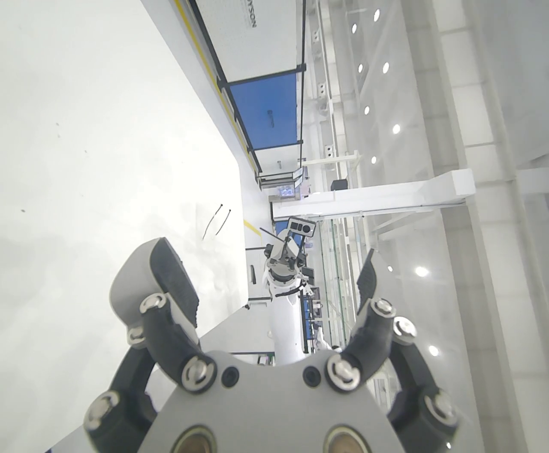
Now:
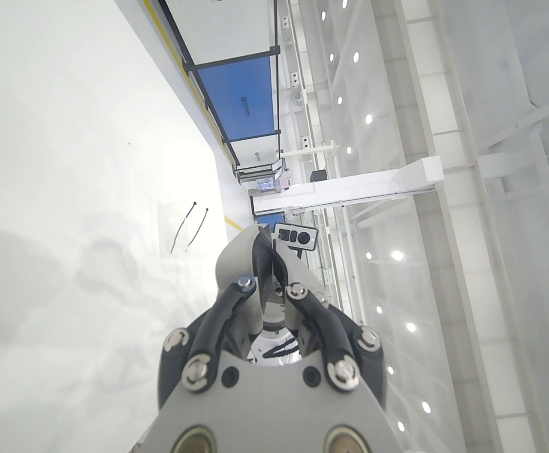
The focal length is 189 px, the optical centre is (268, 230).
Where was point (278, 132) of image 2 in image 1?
[300, 142]
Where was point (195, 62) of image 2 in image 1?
[228, 80]
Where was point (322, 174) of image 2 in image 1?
[344, 184]
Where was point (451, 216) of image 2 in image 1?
[483, 233]
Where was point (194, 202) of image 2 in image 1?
[221, 204]
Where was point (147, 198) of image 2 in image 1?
[187, 198]
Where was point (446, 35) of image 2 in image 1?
[484, 45]
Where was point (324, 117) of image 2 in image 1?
[349, 127]
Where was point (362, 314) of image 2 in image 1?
hidden
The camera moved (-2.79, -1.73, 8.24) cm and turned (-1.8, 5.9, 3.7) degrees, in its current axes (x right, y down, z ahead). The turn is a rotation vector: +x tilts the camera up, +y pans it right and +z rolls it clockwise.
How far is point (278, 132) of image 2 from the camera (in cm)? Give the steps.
Match in image 1: (300, 142)
Lens distortion: small
Corrected for the turn = (300, 142) rotated by (1.8, -5.9, -3.7) degrees = (275, 134)
Parallax in x = 275 - 278 = -3 px, too small to triangulate
Estimated depth ~ 226.4 cm
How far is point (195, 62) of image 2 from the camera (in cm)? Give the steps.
Match in image 1: (228, 80)
Lens distortion: small
Corrected for the turn = (228, 80) rotated by (1.8, -5.9, -3.7) degrees = (195, 69)
Parallax in y = 69 - 62 = 7 px, too small to triangulate
Estimated depth ~ 149.5 cm
